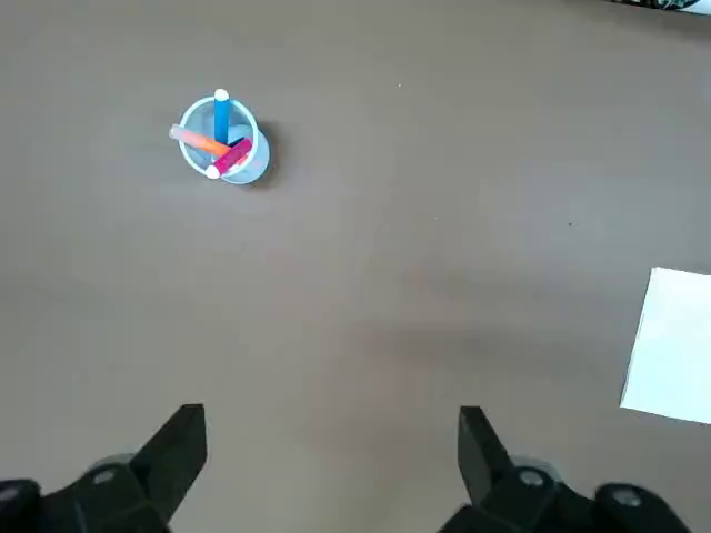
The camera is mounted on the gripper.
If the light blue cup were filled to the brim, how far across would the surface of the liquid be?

8.4 centimeters

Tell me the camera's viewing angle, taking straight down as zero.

6 deg

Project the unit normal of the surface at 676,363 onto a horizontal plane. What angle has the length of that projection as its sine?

0 deg

